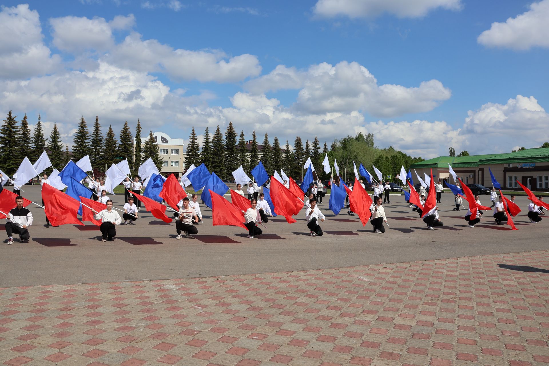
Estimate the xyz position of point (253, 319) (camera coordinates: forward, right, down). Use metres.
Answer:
(6.30, -0.32, 2.09)

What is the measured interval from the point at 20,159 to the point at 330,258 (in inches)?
2591

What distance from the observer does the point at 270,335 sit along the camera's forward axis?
568 centimetres

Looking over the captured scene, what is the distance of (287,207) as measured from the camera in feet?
51.7

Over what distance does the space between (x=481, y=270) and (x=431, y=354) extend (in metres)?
5.41

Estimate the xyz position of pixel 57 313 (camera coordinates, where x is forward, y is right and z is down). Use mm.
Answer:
(6387, -3353, 2016)

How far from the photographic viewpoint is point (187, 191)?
46.5m

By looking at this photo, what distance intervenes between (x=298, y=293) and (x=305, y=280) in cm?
93

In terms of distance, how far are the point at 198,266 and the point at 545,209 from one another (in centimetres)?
2540

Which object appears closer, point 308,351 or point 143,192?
point 308,351

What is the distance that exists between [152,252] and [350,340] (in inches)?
278

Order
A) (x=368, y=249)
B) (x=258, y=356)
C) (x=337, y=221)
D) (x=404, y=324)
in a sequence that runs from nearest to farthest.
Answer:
(x=258, y=356) → (x=404, y=324) → (x=368, y=249) → (x=337, y=221)

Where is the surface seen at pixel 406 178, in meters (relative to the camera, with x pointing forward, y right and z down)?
(31.05, 9.93, -0.31)

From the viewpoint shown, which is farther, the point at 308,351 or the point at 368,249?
the point at 368,249

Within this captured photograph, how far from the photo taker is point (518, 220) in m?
20.5

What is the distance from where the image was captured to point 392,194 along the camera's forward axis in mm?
46375

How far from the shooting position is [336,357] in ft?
16.4

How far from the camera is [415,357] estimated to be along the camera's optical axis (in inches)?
198

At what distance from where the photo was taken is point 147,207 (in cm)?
1436

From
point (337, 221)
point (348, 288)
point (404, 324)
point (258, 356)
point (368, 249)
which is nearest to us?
point (258, 356)

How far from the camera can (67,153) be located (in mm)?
71750

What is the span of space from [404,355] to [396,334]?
2.26ft

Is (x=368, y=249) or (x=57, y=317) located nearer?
(x=57, y=317)
